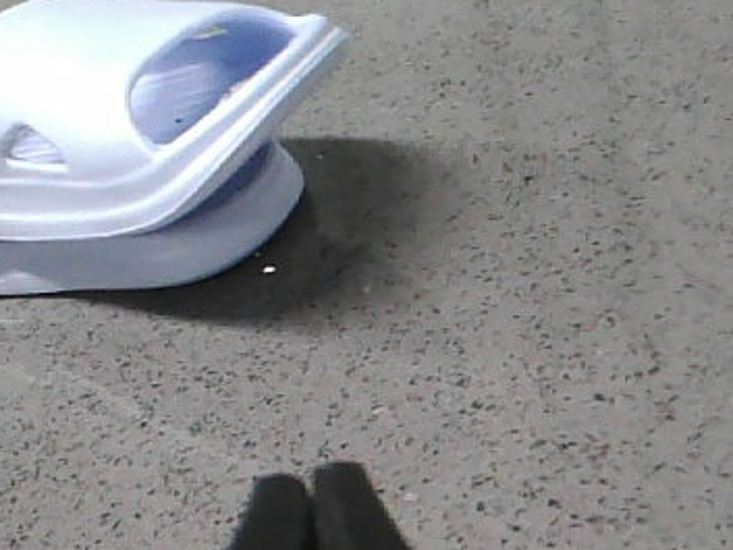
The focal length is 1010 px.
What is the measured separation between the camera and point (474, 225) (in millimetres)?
334

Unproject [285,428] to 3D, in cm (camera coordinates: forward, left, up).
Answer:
(29.0, 2.3, -4.4)

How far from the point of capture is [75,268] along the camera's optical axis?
1.164 feet

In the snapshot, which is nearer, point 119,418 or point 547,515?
point 547,515

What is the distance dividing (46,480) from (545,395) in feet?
0.491

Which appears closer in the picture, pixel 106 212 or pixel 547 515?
pixel 547 515

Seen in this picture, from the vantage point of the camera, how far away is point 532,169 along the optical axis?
0.347m

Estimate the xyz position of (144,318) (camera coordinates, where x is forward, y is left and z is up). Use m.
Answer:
(0.350, 0.077, -0.015)

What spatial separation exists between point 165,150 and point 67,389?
0.338 ft

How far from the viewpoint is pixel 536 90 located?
0.383m

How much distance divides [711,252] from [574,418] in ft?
0.226

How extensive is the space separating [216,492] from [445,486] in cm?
6.5

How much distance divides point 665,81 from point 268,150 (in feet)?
0.461

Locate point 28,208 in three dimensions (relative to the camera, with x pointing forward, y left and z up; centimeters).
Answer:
(32.3, 10.9, 2.1)

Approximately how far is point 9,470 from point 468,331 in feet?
0.484

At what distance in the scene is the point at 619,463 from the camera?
9.80 inches

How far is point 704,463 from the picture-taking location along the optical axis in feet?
0.795

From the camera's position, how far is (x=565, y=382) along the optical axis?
0.273m

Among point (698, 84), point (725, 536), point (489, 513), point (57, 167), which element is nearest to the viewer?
point (725, 536)

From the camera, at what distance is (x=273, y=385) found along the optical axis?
305 millimetres

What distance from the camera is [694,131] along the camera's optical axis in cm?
33.6

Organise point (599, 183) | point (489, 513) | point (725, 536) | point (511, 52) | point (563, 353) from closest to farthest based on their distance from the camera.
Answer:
point (725, 536), point (489, 513), point (563, 353), point (599, 183), point (511, 52)
